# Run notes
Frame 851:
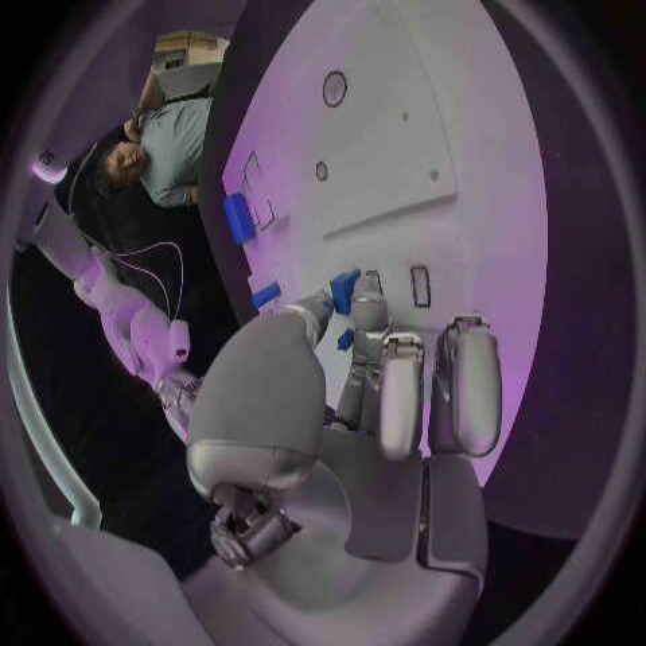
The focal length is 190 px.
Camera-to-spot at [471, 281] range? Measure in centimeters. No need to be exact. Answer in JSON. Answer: {"result_cm": 9}
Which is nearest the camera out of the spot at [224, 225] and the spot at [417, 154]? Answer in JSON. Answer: {"result": "spot at [417, 154]"}
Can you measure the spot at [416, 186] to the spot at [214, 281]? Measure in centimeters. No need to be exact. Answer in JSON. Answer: {"result_cm": 76}
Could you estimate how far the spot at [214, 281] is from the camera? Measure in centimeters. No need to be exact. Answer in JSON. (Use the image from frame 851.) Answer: {"result_cm": 65}
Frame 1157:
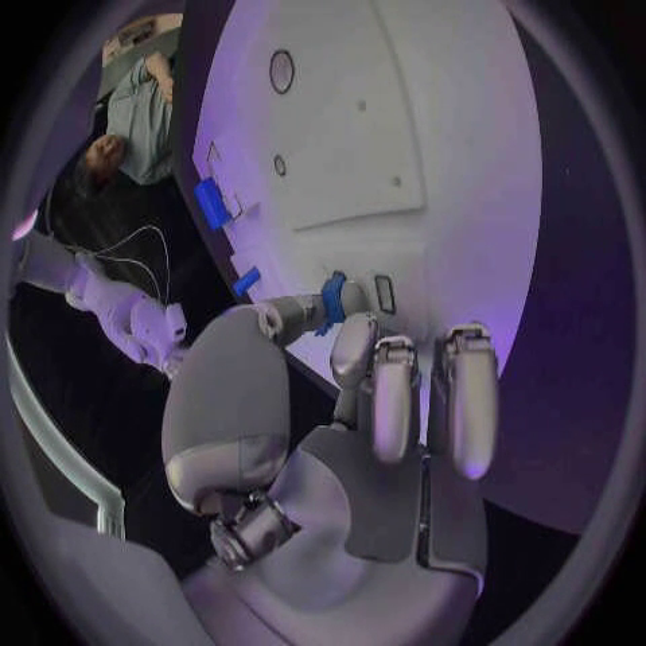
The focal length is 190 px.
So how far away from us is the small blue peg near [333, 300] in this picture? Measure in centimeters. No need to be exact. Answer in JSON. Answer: {"result_cm": 12}
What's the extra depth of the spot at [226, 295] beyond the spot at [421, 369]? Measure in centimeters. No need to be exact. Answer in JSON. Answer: {"result_cm": 53}
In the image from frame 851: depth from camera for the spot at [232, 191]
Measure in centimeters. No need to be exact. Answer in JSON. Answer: {"result_cm": 26}
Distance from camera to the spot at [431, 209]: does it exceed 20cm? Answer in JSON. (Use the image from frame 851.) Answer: {"result": false}
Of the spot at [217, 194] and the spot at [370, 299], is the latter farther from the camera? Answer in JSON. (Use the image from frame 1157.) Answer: {"result": false}
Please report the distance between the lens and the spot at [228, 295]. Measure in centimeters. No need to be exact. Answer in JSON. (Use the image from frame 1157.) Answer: {"result_cm": 67}
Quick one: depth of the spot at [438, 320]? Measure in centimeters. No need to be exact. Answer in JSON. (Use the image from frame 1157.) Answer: {"result_cm": 10}
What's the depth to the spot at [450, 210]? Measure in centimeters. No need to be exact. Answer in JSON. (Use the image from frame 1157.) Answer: {"result_cm": 6}
